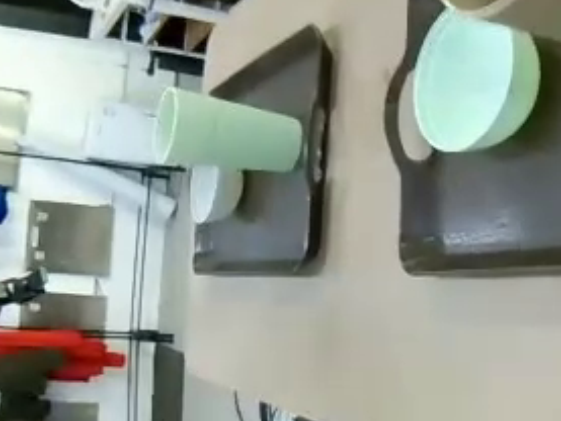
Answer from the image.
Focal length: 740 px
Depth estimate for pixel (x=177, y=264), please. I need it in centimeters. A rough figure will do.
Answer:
The camera is 435 centimeters from pixel (x=177, y=264).
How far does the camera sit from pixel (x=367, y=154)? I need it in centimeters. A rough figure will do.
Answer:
It's 72 centimeters away.
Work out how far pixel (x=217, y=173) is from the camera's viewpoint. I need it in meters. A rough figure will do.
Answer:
That's 0.97 meters.
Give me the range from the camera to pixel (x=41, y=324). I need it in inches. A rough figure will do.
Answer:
I'd estimate 162 inches.
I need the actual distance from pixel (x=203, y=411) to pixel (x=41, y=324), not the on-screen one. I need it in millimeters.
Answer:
Somewhere around 1140 millimeters.
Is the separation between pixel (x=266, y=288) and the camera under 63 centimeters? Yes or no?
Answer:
No.
